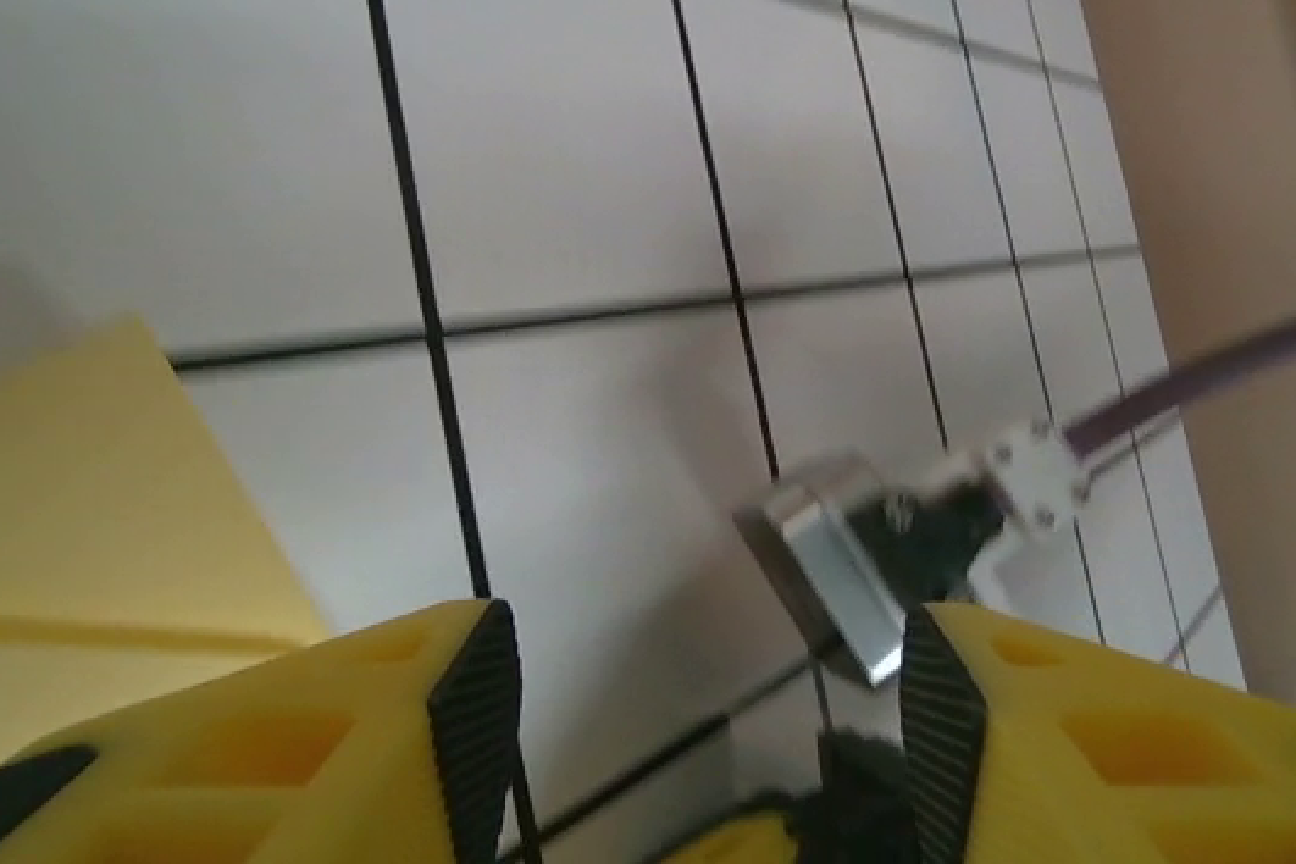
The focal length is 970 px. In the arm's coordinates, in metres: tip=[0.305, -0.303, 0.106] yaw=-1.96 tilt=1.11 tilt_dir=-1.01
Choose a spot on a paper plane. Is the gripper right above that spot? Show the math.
Paper plane: at (91, 533)
Spot straight below the gripper: (246, 645)
Error right in the picture ≈ -0.026 m
Error up in the picture ≈ 0.015 m
Picture right, in the arm's axes = (cos(yaw), sin(yaw)) = (cos(-1.96), sin(-1.96)) = (-0.379, -0.925)
Picture up, in the arm's axes = (-sin(yaw), cos(yaw)) = (0.925, -0.379)
Move = error right × picture right + error up × picture up = -0.026 × (-0.379, -0.925) + 0.015 × (0.925, -0.379) = (0.024, 0.018) m
New position = tip + move = (0.305, -0.303) + (0.024, 0.018) = (0.329, -0.285) m
Length of the move = √(0.024² + 0.018²) = 0.030 m
Lined up (within 0.02 m)? 0.030 ≥ 0.02, so no
